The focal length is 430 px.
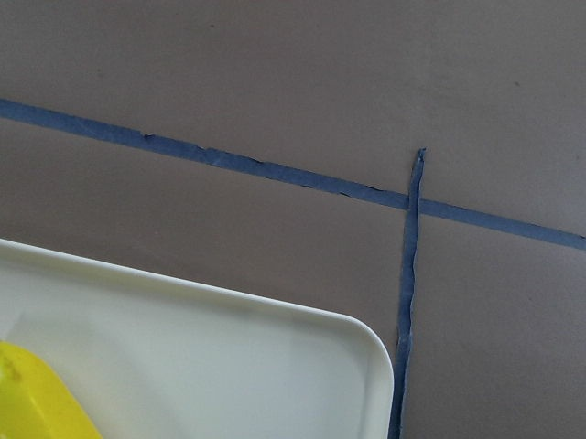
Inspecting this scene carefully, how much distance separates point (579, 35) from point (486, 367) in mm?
280

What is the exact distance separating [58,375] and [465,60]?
1.043ft

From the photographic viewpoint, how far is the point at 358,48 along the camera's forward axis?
282mm

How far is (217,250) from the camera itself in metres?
0.231

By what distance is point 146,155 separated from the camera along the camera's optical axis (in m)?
0.231

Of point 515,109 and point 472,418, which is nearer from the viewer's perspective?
point 472,418

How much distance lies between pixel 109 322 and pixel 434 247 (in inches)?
7.53

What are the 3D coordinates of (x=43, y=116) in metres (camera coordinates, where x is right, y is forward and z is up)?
(-0.130, 0.221, 0.055)

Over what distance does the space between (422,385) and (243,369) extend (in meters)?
0.106

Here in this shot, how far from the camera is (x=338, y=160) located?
26.2 centimetres

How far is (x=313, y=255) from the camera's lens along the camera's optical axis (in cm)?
24.5

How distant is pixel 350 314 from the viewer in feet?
0.800

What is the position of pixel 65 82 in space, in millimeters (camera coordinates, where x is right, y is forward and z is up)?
(-122, 227, 75)

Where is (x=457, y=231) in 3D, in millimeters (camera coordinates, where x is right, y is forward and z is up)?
(106, 275, -6)

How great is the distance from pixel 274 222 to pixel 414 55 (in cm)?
15.8

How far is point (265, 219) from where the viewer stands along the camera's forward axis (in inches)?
9.52

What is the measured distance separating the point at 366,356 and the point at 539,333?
127mm

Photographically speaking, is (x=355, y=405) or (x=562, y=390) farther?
(x=562, y=390)

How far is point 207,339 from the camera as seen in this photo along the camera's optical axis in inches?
8.61

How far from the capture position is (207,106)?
0.807 feet

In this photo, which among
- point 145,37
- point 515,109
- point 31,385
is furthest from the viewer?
point 515,109

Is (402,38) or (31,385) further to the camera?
(402,38)

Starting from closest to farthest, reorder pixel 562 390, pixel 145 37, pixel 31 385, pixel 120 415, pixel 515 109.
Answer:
1. pixel 31 385
2. pixel 120 415
3. pixel 145 37
4. pixel 562 390
5. pixel 515 109
